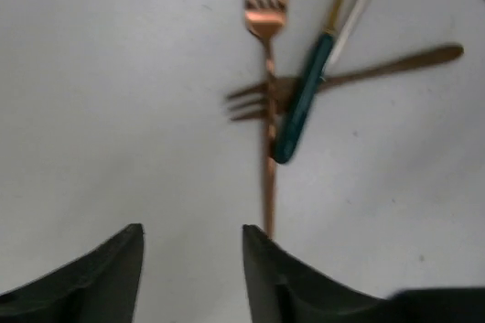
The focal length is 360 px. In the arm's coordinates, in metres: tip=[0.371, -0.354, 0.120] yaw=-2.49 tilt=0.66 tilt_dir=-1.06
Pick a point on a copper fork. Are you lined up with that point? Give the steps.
Copper fork: at (265, 6)
Spot straight below the gripper: (180, 181)
Gap right in the picture ≈ 0.054 m
Gap up in the picture ≈ 0.109 m
Picture right, in the arm's axes = (cos(yaw), sin(yaw)) = (cos(-2.49), sin(-2.49)) = (-0.795, -0.606)
Picture up, in the arm's axes = (-sin(yaw), cos(yaw)) = (0.606, -0.795)
Move = gap right * picture right + gap up * picture up = 0.054 * (-0.795, -0.606) + 0.109 * (0.606, -0.795) = (0.023, -0.119) m
Goal = tip + move = (0.371, -0.354) + (0.023, -0.119) = (0.394, -0.473) m
Distance to move = sqrt(0.023^2 + (-0.119)^2) = 0.121 m
Lined up (within 0.02 m)? 0.121 >= 0.02, so no
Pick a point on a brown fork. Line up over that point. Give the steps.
Brown fork: at (444, 54)
Spot straight below the gripper: (180, 181)
Gap right in the picture ≈ 0.178 m
Gap up in the picture ≈ 0.083 m
Picture right, in the arm's axes = (cos(yaw), sin(yaw)) = (cos(-2.49), sin(-2.49)) = (-0.795, -0.606)
Picture up, in the arm's axes = (-sin(yaw), cos(yaw)) = (0.606, -0.795)
Move = gap right * picture right + gap up * picture up = 0.178 * (-0.795, -0.606) + 0.083 * (0.606, -0.795) = (-0.091, -0.174) m
Goal = tip + move = (0.371, -0.354) + (-0.091, -0.174) = (0.280, -0.528) m
Distance to move = sqrt((-0.091)^2 + (-0.174)^2) = 0.196 m
Lined up before moving (within 0.02 m)? 0.196 >= 0.02, so no
